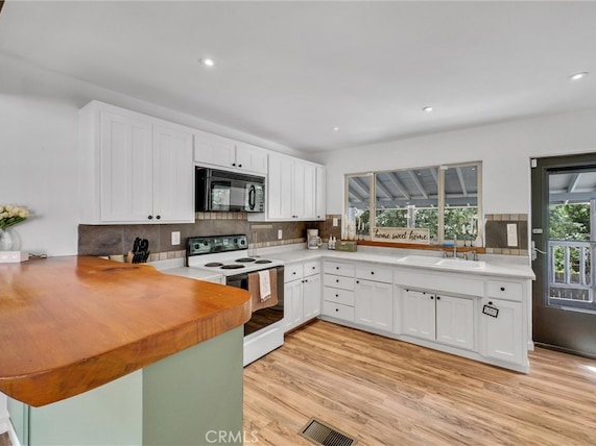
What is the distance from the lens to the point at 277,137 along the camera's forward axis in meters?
3.68

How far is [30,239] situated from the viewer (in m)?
2.01

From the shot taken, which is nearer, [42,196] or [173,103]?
[42,196]

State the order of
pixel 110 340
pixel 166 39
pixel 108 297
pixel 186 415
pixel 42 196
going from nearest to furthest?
1. pixel 110 340
2. pixel 186 415
3. pixel 108 297
4. pixel 166 39
5. pixel 42 196

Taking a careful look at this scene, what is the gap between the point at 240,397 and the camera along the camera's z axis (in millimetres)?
876

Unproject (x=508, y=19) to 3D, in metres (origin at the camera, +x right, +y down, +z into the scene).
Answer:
(1.14, -1.10, 1.47)

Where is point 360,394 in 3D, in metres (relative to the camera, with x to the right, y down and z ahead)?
(0.50, 1.35, 2.18)

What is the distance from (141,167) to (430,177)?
10.7 feet

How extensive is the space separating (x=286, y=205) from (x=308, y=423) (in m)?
2.44

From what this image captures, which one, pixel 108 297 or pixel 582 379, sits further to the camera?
pixel 582 379

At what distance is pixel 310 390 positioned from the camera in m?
2.24

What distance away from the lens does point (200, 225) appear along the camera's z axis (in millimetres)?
3048

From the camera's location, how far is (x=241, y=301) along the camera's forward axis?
893mm

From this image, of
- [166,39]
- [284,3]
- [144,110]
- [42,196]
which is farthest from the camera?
[144,110]

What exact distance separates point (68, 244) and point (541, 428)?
3574mm

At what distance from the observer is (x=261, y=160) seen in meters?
3.35

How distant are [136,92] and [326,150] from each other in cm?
271

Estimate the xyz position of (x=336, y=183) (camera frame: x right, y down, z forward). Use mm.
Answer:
(611, -615, 4357)

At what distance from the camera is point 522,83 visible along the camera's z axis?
2.15m

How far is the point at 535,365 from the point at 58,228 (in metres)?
4.25

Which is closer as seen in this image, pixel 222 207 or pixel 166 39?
pixel 166 39

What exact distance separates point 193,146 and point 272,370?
7.19 ft

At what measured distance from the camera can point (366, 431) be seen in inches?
71.2
